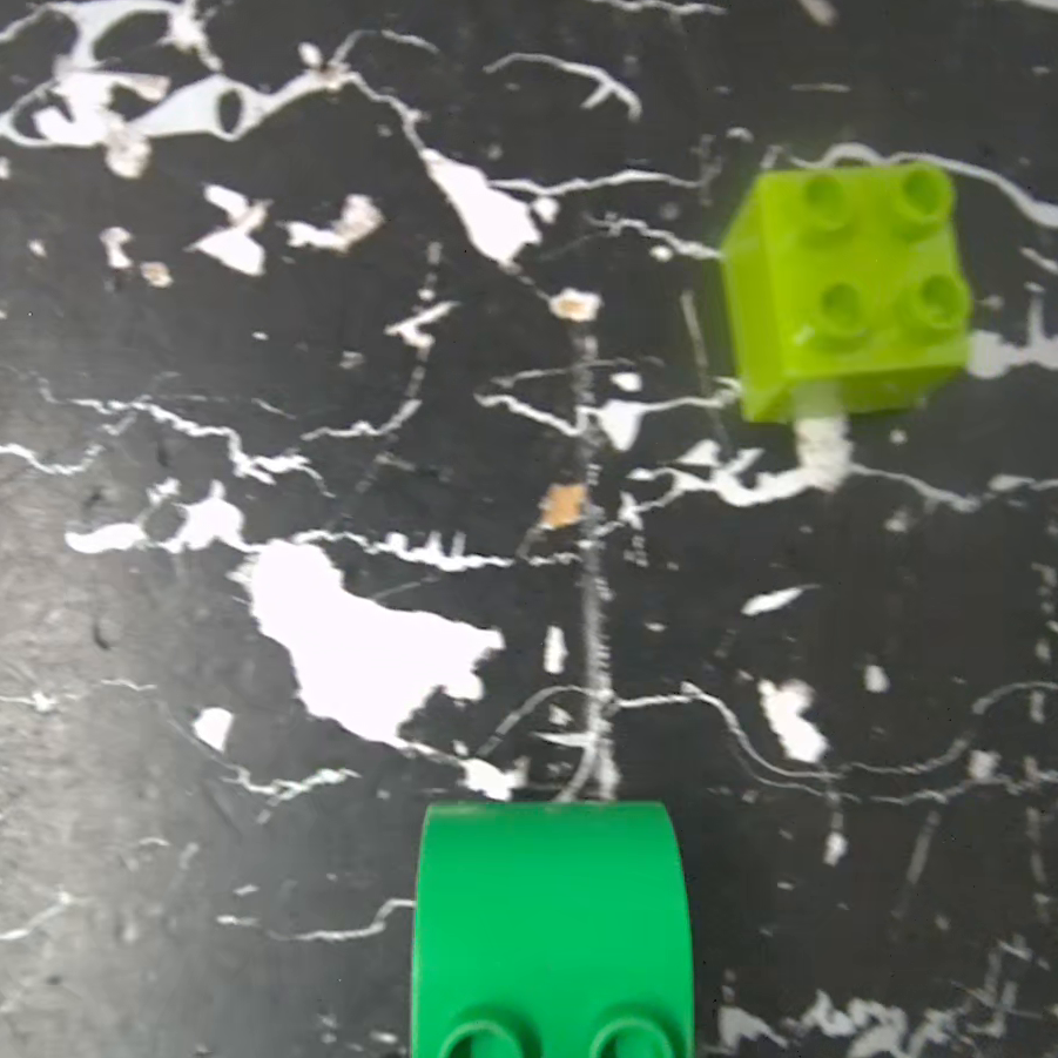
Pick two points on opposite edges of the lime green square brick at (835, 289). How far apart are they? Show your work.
Real size ≈ 3.6 cm
Opposite edges: (727, 301), (964, 276)
Apparent size = √((964 − 727)² + (301 − 276)²) = 238 px
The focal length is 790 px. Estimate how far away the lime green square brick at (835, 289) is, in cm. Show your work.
Distance from the camera = focal length × real size / apparent size = 790 × 3.6 / 238 = 11.9 cm
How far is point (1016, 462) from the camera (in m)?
0.144
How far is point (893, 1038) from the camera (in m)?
0.133
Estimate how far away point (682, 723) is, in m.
0.132
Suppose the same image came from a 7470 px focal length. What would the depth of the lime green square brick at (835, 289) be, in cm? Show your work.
Distance from the camera = focal length × real size / apparent size = 7470 × 3.6 / 238 = 113.0 cm
